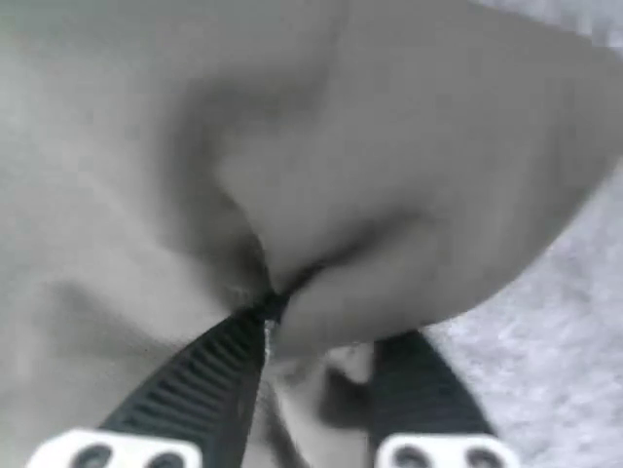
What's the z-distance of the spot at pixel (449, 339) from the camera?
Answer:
Approximately 11.8 centimetres
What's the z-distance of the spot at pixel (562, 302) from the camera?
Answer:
Approximately 11.3 centimetres
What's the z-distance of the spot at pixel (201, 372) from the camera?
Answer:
Approximately 9.5 centimetres
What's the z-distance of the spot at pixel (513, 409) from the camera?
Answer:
Approximately 13.0 centimetres
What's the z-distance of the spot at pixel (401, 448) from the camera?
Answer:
Approximately 7.6 centimetres
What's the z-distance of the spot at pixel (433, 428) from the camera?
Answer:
Approximately 8.2 centimetres
